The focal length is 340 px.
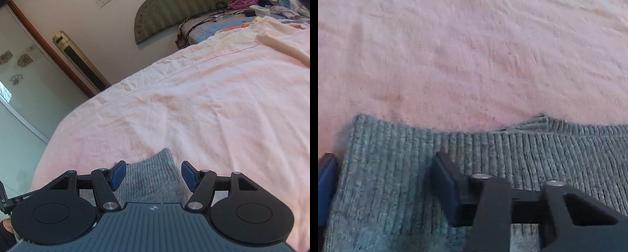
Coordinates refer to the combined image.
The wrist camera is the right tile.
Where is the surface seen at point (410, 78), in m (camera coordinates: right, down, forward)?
(-0.033, -0.026, 0.182)

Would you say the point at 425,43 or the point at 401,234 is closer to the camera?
the point at 401,234

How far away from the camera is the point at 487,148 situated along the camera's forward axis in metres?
0.16

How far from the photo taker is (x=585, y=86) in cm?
22.8

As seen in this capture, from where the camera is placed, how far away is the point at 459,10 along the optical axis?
0.771ft

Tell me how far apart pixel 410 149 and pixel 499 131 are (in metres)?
0.05

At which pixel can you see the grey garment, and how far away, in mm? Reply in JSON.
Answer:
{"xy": [564, 168], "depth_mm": 167}

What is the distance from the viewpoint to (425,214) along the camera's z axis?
0.435 ft

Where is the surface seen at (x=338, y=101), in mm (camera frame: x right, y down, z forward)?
(-65, -11, 158)

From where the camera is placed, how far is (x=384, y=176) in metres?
0.14

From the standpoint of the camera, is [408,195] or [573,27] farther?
[573,27]

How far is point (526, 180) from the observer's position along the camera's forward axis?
156 mm

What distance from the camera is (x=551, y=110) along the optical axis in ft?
0.67

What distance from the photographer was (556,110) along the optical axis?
204mm

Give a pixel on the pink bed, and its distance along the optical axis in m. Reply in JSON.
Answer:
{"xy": [370, 14], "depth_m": 0.204}

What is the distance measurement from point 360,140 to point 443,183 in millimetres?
45

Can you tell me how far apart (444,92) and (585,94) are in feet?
0.33

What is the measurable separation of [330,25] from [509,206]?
0.519 ft

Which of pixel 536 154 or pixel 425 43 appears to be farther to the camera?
pixel 425 43
